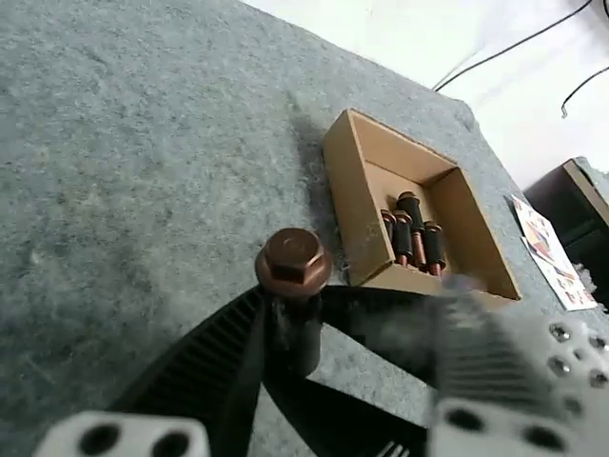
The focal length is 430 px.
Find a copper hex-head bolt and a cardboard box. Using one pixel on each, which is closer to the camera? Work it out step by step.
Copper hex-head bolt: at (292, 262), depth ~ 10.1 cm
Cardboard box: at (375, 164), depth ~ 42.0 cm
Depths: 10.1 < 42.0
Answer: copper hex-head bolt
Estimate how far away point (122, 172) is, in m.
0.23
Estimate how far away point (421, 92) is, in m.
0.65
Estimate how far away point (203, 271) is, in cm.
22.7
